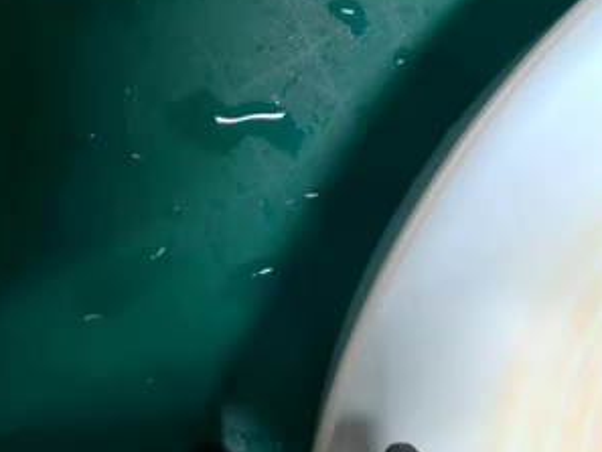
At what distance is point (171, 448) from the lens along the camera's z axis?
0.311ft

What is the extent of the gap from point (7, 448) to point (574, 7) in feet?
0.327

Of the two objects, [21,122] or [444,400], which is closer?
[21,122]

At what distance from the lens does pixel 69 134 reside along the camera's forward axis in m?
0.081

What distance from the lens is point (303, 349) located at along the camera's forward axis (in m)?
0.096

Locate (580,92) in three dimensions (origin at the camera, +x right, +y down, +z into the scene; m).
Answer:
(0.040, -0.019, 0.094)

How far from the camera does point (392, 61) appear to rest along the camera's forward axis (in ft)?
0.295

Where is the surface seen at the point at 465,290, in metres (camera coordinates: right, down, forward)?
(0.024, 0.010, 0.097)

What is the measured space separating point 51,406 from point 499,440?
69 millimetres

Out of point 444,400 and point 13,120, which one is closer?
point 13,120

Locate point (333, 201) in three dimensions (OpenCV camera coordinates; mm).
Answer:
(5, -3, 93)

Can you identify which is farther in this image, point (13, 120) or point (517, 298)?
point (517, 298)

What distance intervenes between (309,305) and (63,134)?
40 mm

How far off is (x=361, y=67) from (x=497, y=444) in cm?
6.3

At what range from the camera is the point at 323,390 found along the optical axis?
9.8cm

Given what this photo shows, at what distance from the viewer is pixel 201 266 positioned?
9.0cm

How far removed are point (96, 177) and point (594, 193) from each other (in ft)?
0.235

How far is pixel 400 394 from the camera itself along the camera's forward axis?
9.8 centimetres

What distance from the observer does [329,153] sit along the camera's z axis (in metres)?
0.091

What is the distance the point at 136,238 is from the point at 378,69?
0.039 m

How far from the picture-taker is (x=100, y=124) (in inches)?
3.23
